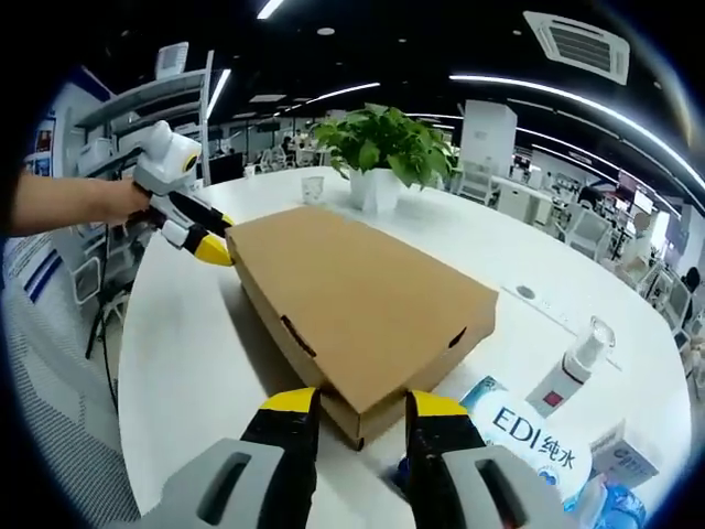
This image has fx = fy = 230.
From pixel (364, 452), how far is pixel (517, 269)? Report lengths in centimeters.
Around 44.5 centimeters.
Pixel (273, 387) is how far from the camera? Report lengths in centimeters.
Around 18.8 centimeters.
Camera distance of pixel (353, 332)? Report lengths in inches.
Around 5.0 inches.
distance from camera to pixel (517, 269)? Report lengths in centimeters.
Around 41.1 centimeters.
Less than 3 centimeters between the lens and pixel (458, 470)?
No.
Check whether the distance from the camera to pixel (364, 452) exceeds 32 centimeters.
No.
